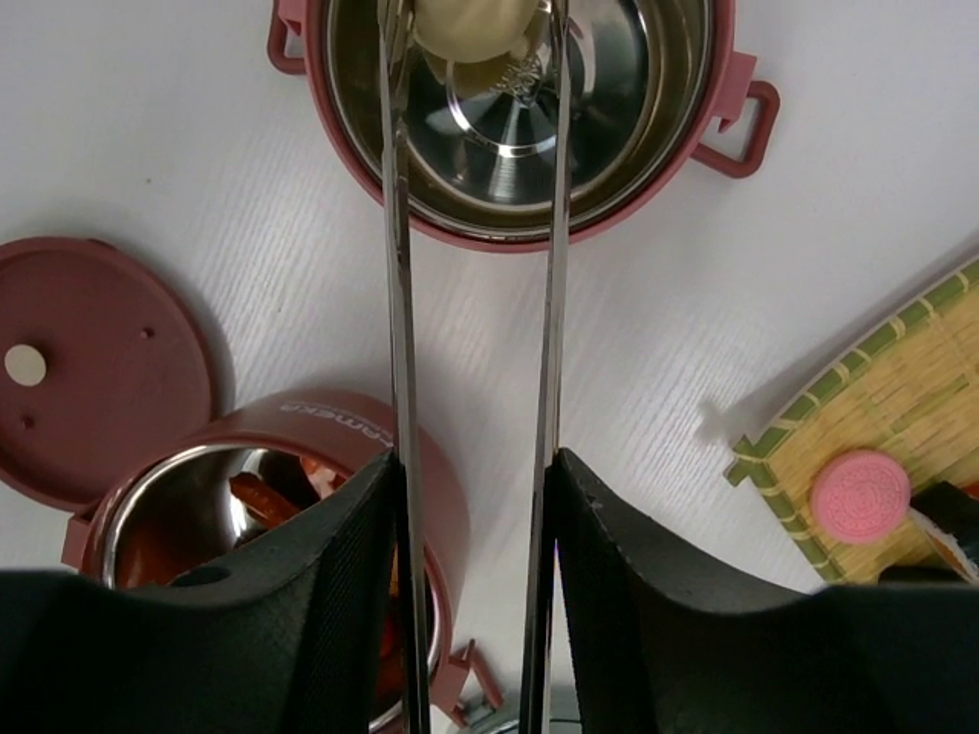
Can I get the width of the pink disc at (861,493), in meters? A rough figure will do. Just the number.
0.04
